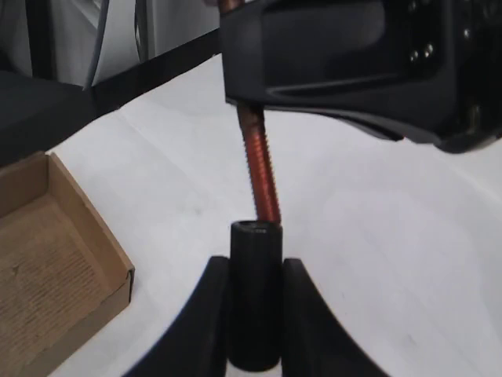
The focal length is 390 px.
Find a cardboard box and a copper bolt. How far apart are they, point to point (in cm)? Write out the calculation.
Cardboard box: at (88, 228), depth ≈ 30.7 cm
Copper bolt: at (258, 177), depth ≈ 12.2 cm
Offset in the image plane ≈ 13.8 cm
Depth offset = 30.7 − 12.2 = 18.5 cm
Total distance = √(offset in the image plane² + depth offset²) = √(13.8² + 18.5²) = 23.1 cm
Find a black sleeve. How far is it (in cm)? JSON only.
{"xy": [255, 310], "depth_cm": 10.7}
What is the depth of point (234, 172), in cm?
41.0
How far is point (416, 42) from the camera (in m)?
0.111
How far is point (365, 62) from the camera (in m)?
0.112
